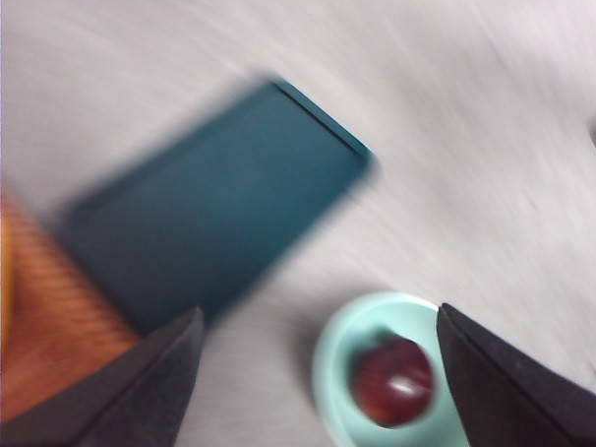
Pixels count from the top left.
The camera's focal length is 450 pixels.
[INFO] wrist-cam end effector alignment to the plum at 393,382: 5 cm right, 15 cm down.
